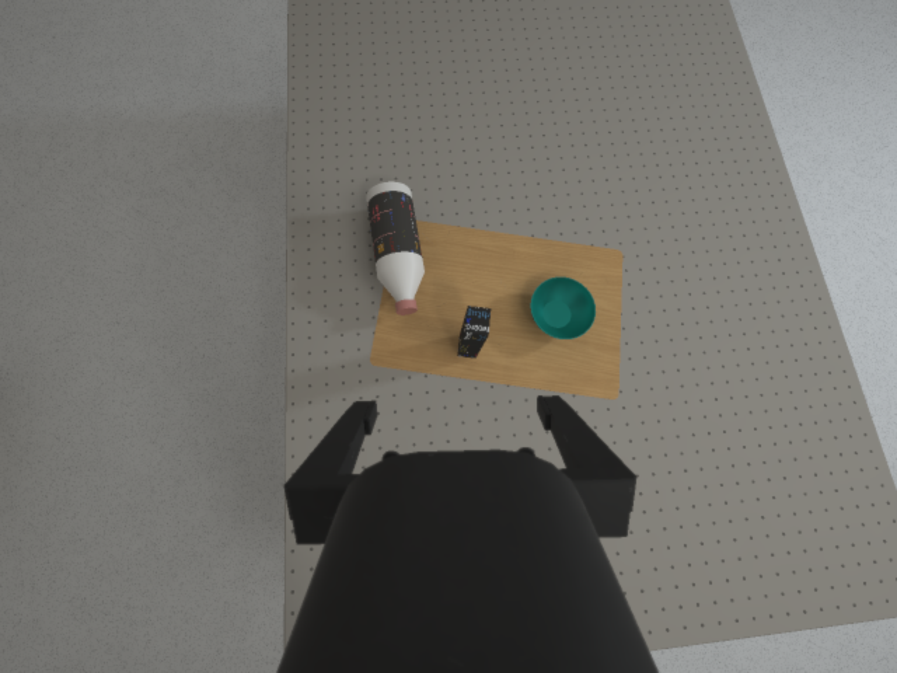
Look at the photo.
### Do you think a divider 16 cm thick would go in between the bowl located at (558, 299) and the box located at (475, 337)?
No

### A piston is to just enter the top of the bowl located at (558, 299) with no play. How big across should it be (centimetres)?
9 cm

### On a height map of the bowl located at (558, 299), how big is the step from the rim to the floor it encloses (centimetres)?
3 cm

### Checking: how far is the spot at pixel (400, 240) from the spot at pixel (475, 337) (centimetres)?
19 cm

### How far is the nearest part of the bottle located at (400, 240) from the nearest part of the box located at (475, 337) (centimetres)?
7 cm

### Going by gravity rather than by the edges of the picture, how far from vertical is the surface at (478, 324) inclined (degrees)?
90 degrees

